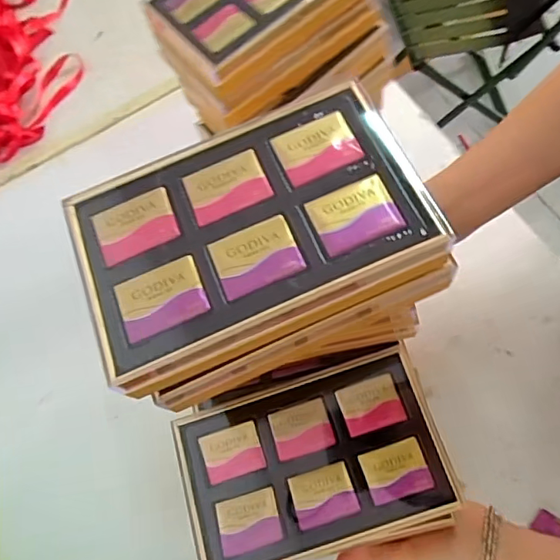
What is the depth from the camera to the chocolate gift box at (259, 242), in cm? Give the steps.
Edges: (88, 309), (426, 187)
True span across the line of sight: about 17.5 cm
Span in pixels = sqrt((426 - 88)^2 + (309 - 187)^2) = 359 px
Focal length: about 510 px
Distance = focal length * true span / span in pixels = 510 * 17.5 / 359 = 24.9 cm
